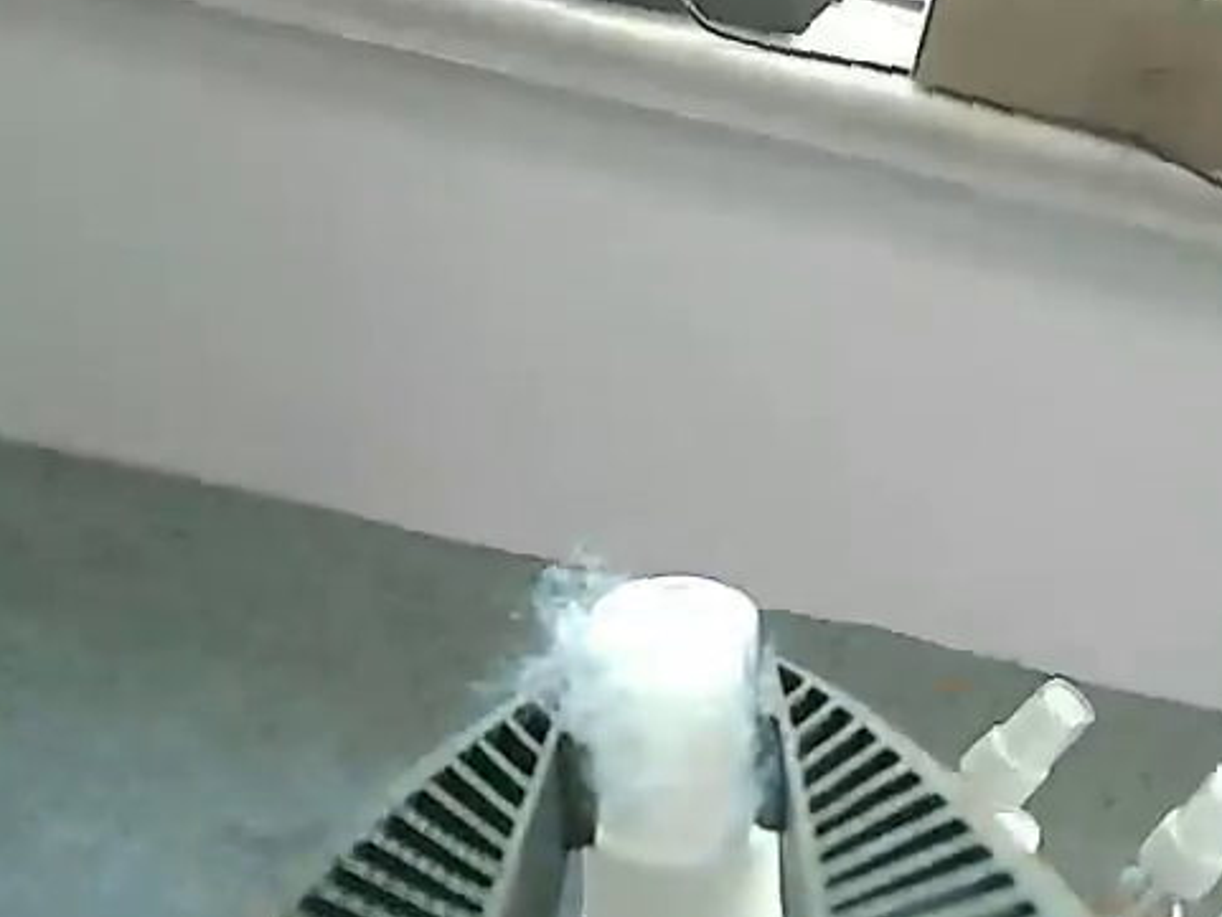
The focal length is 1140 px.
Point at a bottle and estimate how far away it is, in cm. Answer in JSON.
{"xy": [1192, 847], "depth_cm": 34.4}
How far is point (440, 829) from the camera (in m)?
0.107
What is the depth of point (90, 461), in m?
0.580
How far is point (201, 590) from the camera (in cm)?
52.0
